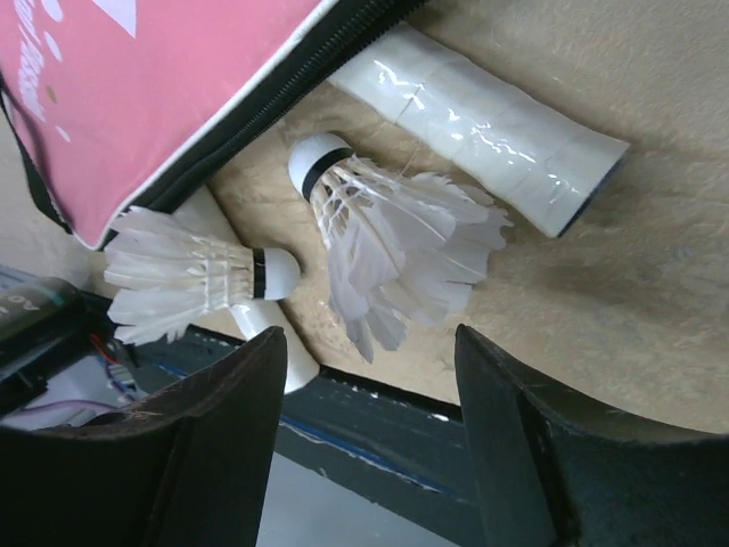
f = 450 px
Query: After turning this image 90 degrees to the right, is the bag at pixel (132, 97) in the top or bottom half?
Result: top
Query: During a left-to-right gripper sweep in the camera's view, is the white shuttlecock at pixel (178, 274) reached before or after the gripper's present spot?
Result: before
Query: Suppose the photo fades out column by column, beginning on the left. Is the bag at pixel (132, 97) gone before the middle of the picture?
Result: yes
